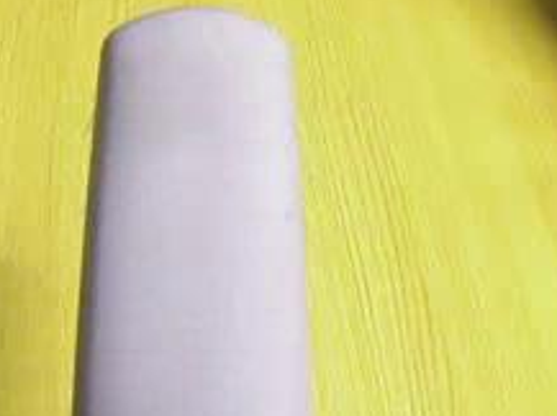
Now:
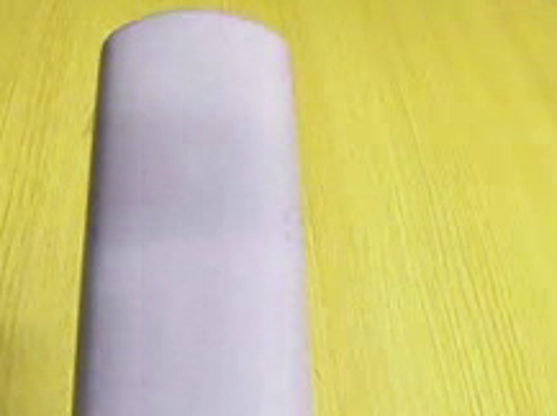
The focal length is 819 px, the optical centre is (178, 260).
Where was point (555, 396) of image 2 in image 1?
[425, 239]
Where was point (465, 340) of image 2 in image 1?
[333, 177]
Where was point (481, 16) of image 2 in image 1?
out of view
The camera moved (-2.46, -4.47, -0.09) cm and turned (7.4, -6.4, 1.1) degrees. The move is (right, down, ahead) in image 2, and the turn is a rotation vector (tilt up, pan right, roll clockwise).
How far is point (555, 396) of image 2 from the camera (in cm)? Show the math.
Match in image 1: (425, 239)
Lens distortion: too large to triangulate
Depth ≈ 39.3 cm
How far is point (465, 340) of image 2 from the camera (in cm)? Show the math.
Match in image 1: (333, 177)
Lens distortion: too large to triangulate
Depth ≈ 40.9 cm
